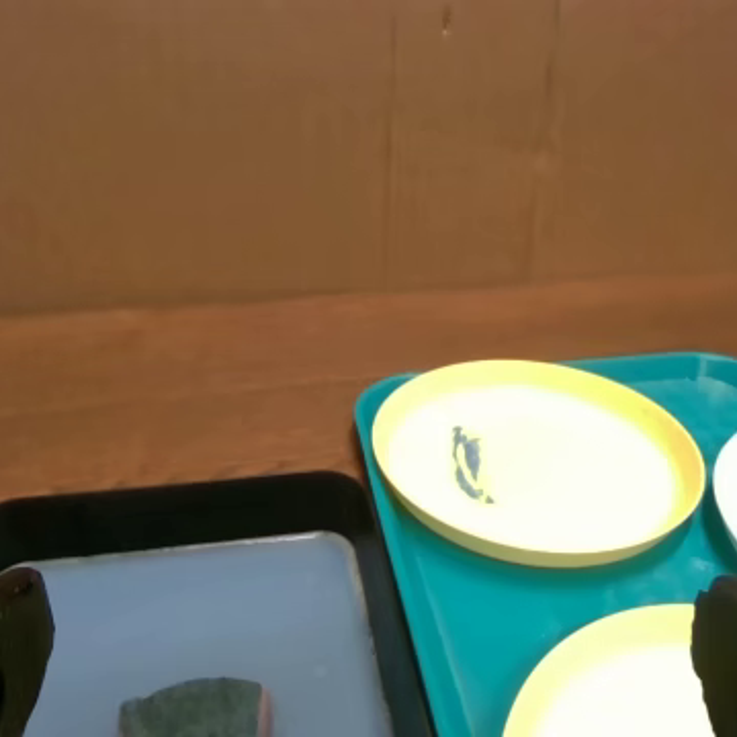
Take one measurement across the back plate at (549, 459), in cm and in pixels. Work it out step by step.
True size ≈ 18.2 cm
Edge pixels: (373, 423), (697, 504)
Size in pixels = √((697 − 373)² + (504 − 423)²) = 334 px
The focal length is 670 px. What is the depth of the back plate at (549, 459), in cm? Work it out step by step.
Depth = focal length × true size / size in pixels = 670 × 18.2 / 334 = 36.5 cm
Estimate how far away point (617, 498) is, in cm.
36.6
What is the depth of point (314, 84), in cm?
54.1
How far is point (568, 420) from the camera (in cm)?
43.0
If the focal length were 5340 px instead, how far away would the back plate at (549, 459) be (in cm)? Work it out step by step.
Depth = focal length × true size / size in pixels = 5340 × 18.2 / 334 = 291.0 cm
